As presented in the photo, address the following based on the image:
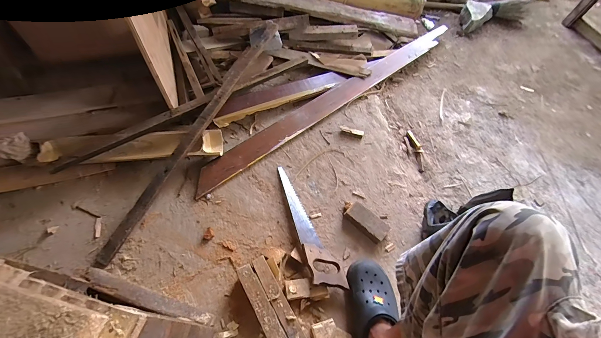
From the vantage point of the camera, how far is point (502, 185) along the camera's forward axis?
987 millimetres

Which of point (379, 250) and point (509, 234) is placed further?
point (379, 250)

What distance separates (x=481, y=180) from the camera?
98.9 cm

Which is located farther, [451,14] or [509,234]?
[451,14]

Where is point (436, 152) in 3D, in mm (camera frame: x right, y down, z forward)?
(524, -63, 1037)

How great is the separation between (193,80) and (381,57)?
818 mm

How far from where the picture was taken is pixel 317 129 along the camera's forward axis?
1.017 meters

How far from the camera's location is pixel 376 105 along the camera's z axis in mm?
1107

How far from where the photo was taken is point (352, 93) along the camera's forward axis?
1.098 meters

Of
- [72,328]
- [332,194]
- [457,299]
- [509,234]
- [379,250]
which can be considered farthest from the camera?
[332,194]

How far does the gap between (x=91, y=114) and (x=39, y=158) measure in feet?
0.679

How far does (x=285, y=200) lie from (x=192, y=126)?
39.1 centimetres

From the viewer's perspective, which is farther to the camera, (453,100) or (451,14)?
(451,14)

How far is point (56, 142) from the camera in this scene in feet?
2.861

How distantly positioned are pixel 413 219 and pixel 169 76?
3.182 feet

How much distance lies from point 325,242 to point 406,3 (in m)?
1.251

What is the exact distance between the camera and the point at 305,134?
1.005m

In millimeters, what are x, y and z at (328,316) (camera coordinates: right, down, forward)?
(72, 379, 689)

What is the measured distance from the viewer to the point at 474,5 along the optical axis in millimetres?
1400

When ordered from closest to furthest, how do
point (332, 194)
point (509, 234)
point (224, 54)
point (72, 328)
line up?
point (72, 328) → point (509, 234) → point (332, 194) → point (224, 54)

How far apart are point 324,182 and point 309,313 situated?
39.5cm

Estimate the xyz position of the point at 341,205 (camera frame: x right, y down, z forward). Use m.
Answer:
(0.130, 0.117, 0.859)

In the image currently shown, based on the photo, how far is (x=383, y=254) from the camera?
0.790 meters
